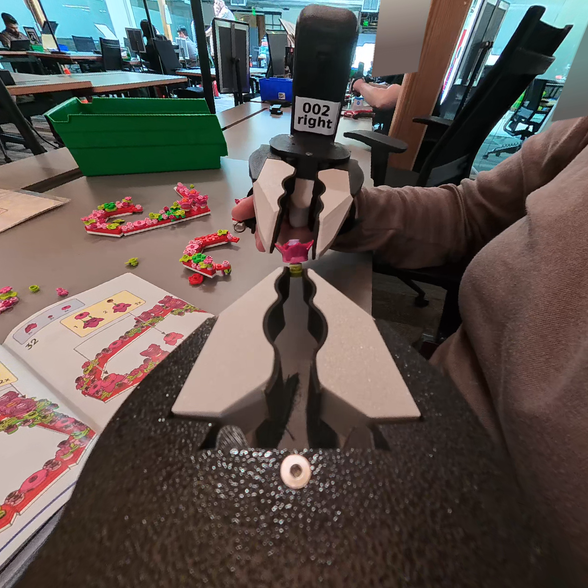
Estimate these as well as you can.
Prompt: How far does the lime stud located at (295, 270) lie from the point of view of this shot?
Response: approx. 14.9cm

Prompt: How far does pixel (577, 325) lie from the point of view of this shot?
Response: approx. 14.9cm

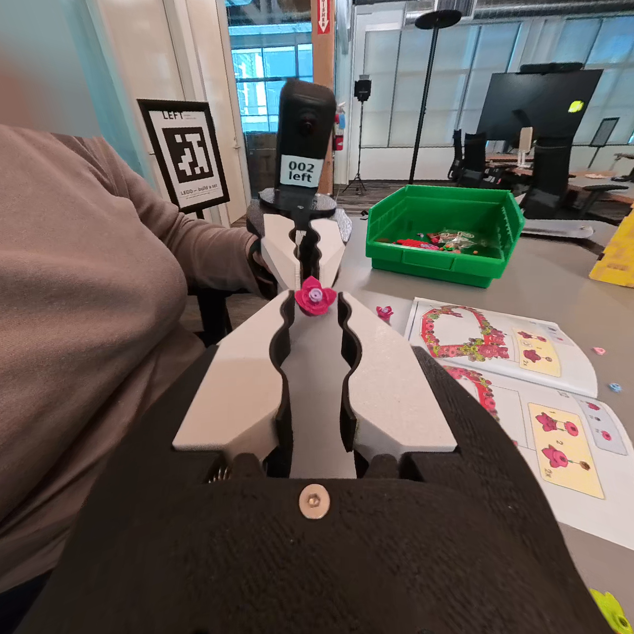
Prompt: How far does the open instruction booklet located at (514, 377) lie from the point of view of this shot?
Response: approx. 25.8cm

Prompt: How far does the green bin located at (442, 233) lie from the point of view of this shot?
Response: approx. 58.3cm

